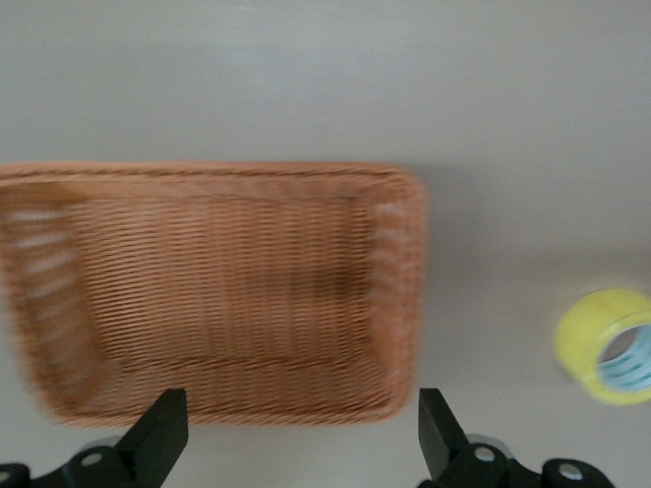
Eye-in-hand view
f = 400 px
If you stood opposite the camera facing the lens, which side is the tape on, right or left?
Left

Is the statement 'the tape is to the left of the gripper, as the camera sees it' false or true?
False

